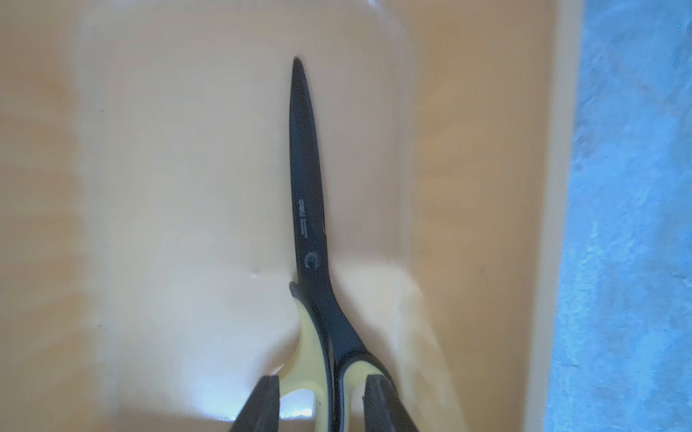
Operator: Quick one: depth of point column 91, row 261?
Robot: 12.0cm
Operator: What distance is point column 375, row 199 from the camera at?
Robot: 13.1cm
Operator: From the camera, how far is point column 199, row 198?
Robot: 12.3cm
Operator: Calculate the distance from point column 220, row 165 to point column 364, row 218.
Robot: 6.6cm
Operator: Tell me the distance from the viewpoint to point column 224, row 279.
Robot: 12.7cm
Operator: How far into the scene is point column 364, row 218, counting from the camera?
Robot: 13.1cm
